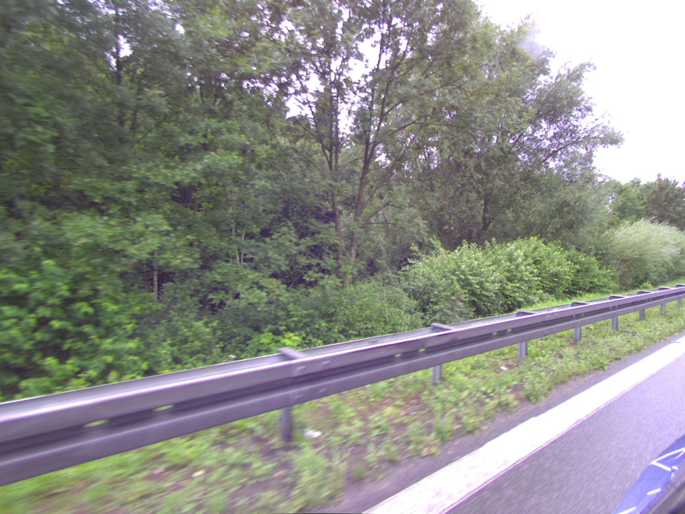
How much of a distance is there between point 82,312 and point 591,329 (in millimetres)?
8831

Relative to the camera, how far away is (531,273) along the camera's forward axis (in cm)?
1630

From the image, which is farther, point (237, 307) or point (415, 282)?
point (415, 282)

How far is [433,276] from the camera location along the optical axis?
581 inches

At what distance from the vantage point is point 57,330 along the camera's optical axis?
636 cm

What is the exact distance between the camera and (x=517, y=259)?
15945 millimetres

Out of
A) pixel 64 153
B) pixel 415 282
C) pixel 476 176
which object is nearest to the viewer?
pixel 64 153

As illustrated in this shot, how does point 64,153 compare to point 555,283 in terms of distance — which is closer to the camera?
point 64,153

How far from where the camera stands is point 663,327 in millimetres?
8415

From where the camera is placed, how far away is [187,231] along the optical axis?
27.7 ft

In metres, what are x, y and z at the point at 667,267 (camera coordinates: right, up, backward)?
(21.97, -0.69, -29.80)

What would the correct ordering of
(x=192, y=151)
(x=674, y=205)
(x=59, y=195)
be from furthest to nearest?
(x=674, y=205) → (x=59, y=195) → (x=192, y=151)

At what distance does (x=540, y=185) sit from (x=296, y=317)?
682 inches

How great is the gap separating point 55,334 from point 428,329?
31.4ft

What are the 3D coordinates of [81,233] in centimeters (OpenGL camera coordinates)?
(-368, 32, -584)

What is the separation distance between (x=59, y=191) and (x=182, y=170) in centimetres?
437

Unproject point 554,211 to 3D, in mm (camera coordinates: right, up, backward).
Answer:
(9993, 2044, -20508)

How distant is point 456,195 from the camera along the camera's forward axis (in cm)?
2291

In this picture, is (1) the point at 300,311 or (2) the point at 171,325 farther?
(1) the point at 300,311

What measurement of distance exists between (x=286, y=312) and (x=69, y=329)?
423cm

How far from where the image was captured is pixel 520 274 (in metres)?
16.9

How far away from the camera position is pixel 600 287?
71.9 feet

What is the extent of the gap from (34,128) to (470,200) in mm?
19995
